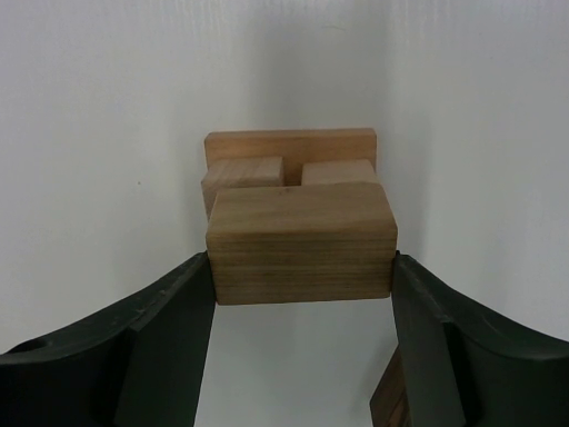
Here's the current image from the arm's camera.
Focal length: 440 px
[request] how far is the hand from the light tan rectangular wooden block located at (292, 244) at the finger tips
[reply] 1.5 centimeters.
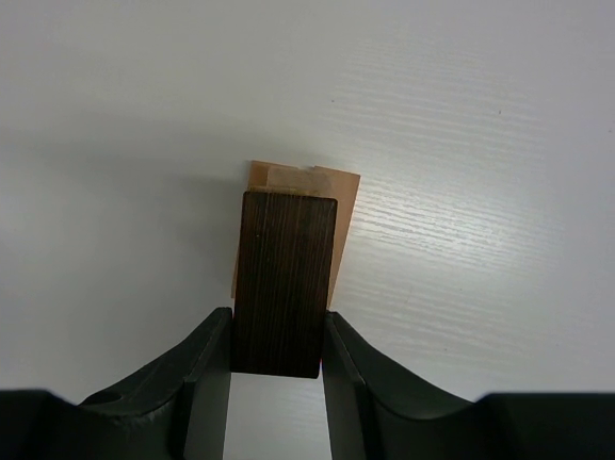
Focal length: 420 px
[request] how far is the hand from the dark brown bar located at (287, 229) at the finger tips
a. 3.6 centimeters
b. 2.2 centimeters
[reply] a. 3.6 centimeters
